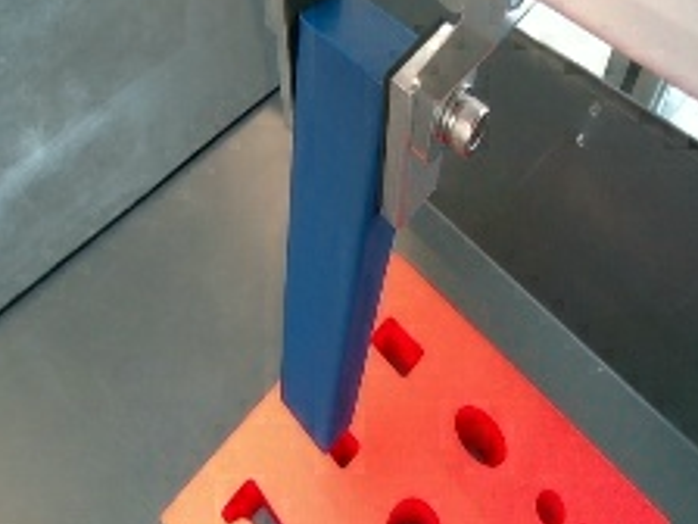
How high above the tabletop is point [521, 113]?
4.1 in
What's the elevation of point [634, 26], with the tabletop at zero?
13.2 in
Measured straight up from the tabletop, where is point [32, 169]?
2.1 in
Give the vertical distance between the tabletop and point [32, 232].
1.0 in
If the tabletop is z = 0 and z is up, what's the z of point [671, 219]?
4.1 in
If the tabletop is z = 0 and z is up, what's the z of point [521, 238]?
1.2 in
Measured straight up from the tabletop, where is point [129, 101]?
2.0 in
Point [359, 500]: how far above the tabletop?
2.0 in
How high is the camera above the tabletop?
14.8 in
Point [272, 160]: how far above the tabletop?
0.0 in
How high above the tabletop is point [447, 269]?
0.0 in
